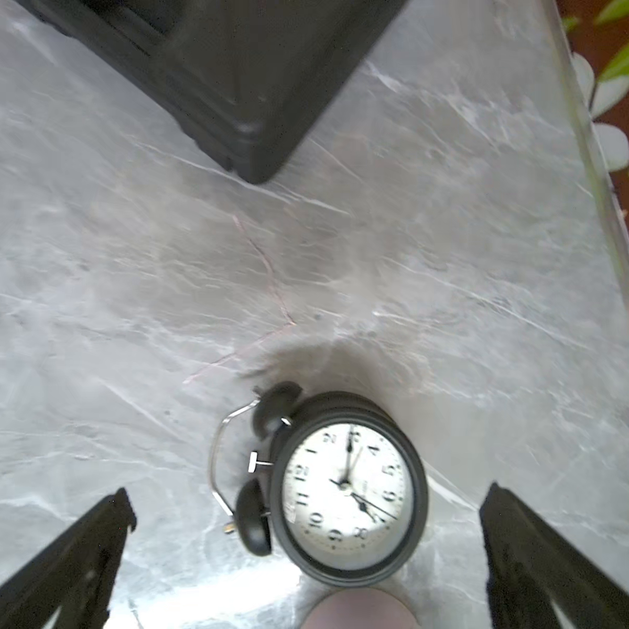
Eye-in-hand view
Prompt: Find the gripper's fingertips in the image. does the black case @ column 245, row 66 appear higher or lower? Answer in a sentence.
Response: In the image, the black case @ column 245, row 66 appears higher than the gripper's fingertips.

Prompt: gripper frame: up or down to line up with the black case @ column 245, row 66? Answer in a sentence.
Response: Move the gripper up.

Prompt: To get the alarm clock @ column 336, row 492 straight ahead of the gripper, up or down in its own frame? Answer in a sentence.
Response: Go down.

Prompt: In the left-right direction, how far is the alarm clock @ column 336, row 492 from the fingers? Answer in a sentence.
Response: That's 0.020m right.

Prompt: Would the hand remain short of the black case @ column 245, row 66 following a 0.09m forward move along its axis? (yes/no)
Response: yes

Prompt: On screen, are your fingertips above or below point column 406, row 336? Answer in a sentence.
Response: In the image, the fingertips are below point column 406, row 336.

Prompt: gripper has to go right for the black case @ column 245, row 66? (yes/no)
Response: no

